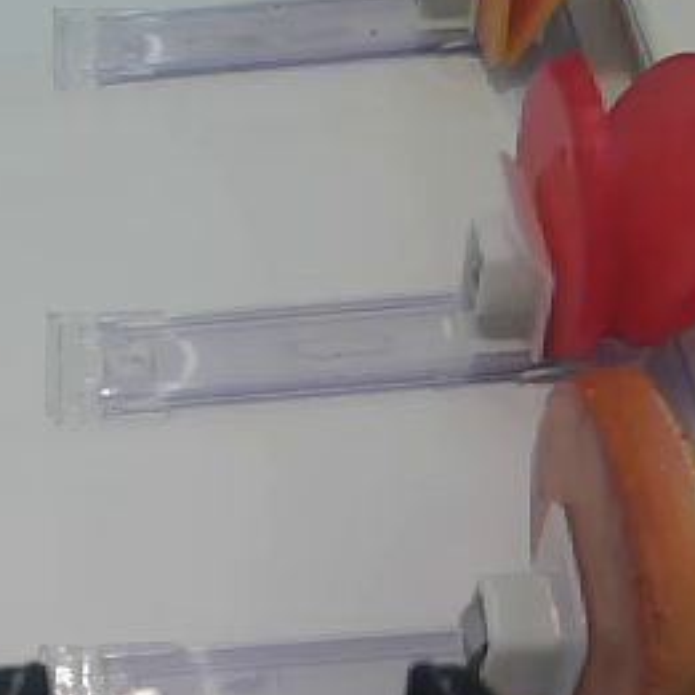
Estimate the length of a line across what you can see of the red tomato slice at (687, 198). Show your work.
True size ~ 7.2 cm
Opposite edges: (686, 54), (689, 326)
Size in the image = sqrt((689 - 686)**2 + (326 - 54)**2) = 272 px
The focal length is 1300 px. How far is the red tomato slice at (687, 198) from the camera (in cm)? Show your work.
Depth = focal length * true size / size in the image = 1300 * 7.2 / 272 = 34.4 cm
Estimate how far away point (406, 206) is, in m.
0.425
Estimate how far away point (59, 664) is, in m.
0.339
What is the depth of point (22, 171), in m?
0.447
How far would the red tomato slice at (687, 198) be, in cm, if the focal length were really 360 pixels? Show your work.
Depth = focal length * true size / size in the image = 360 * 7.2 / 272 = 9.5 cm
